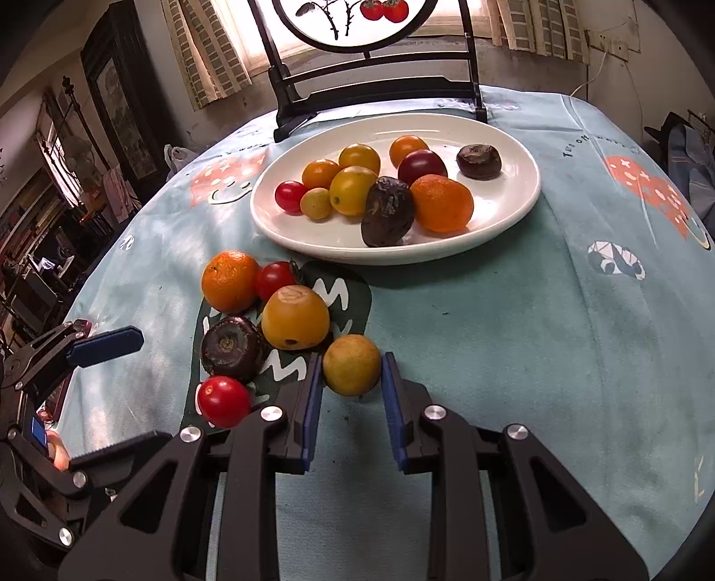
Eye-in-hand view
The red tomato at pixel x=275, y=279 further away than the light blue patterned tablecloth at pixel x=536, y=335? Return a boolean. True
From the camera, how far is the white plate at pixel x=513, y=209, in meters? Around 0.150 meters
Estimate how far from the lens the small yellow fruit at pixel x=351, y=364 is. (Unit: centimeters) Around 10.9 centimeters
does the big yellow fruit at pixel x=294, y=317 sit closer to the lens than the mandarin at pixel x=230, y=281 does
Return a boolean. True
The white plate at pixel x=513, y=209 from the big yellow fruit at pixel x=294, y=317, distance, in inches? Around 5.9 inches
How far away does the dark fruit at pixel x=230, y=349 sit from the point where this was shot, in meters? Around 0.150 meters
